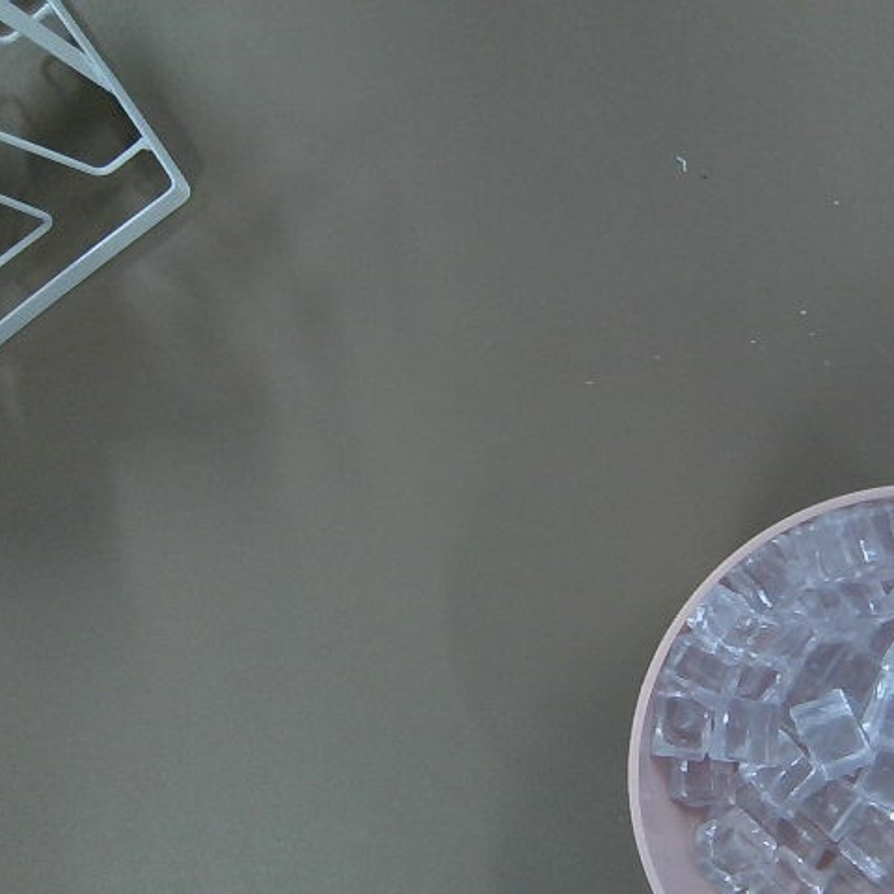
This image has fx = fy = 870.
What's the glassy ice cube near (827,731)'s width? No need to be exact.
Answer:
approximately 2 centimeters
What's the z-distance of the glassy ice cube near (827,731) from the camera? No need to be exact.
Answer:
approximately 33 centimeters
